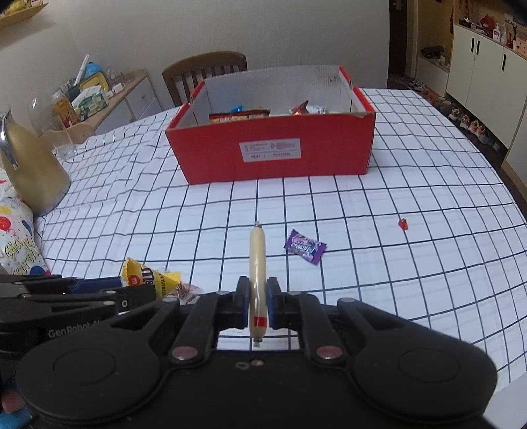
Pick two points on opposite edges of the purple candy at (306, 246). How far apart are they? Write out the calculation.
Real size ≈ 4.3 cm
Edges: (288, 238), (321, 254)
Apparent size = √((321 − 288)² + (254 − 238)²) = 37 px
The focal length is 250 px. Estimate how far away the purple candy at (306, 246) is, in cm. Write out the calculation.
Depth = focal length × real size / apparent size = 250 × 4.3 / 37 = 29.1 cm
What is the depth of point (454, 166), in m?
0.318
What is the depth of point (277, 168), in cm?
33.9
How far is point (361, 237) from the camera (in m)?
0.273
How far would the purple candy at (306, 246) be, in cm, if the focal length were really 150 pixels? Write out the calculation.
Depth = focal length × real size / apparent size = 150 × 4.3 / 37 = 17.4 cm
